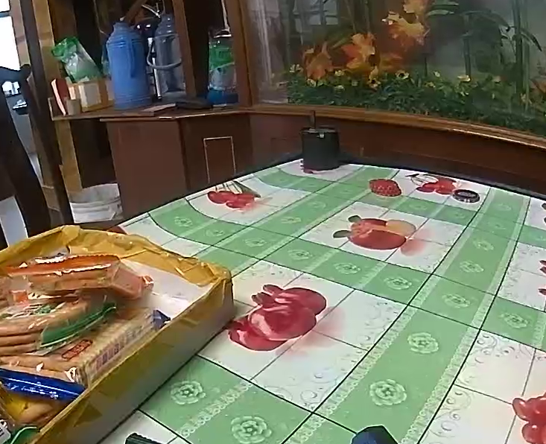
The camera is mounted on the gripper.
Query: If I'm looking through this camera, how far away is point [167, 30]? (Unit: meters)
Result: It's 1.64 m away.
Query: I need to know which is nearer the camera, point [180, 129] or point [234, 264].
Result: Closer: point [234, 264]
Query: Camera-to-point [156, 118] range? (Unit: meters)
Result: Its depth is about 1.56 m.
Query: what is distance of point [77, 346] to the camera
(Unit: meters)
Result: Looks like 0.23 m.
